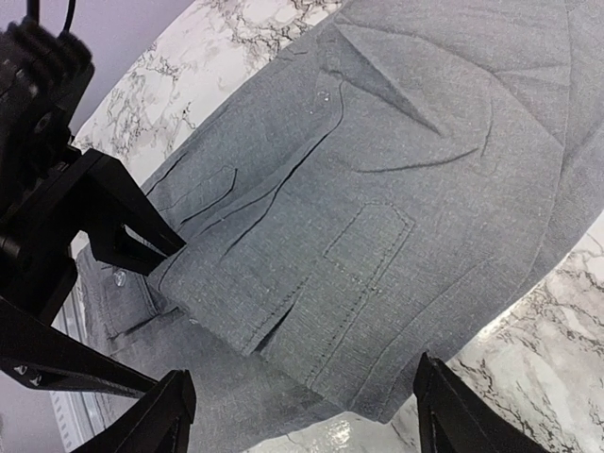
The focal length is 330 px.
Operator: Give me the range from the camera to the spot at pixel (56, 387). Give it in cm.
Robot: Depth: 11 centimetres.
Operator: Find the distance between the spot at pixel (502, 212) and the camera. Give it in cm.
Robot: Depth: 12 centimetres.
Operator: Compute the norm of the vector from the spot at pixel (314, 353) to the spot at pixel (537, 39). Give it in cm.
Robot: Looks like 20 centimetres.
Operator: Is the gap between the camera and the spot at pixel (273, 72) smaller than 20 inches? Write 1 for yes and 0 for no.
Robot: 1
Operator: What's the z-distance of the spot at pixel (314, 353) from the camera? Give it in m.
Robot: I'd estimate 0.12 metres.
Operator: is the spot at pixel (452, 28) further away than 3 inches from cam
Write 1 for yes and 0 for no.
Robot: 1
